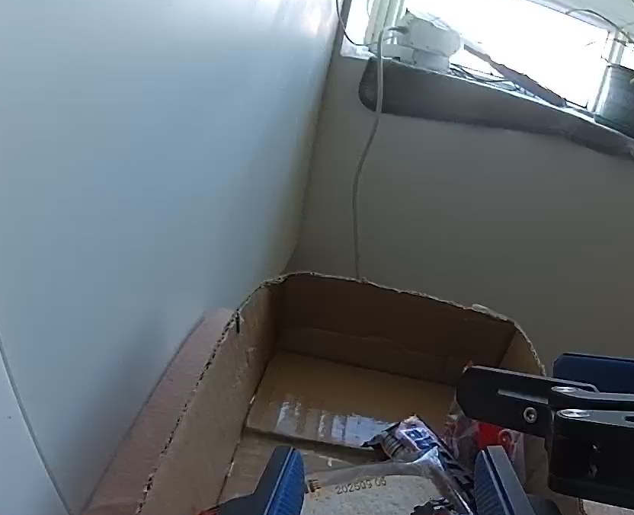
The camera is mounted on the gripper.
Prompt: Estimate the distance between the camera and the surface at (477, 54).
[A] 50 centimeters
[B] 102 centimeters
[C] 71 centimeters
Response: [B]

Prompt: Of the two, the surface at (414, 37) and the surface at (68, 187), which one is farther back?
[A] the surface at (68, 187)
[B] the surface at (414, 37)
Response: [B]

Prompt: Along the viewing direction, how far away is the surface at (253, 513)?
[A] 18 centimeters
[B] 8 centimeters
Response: [B]

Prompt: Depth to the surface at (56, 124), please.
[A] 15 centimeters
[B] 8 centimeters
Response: [A]

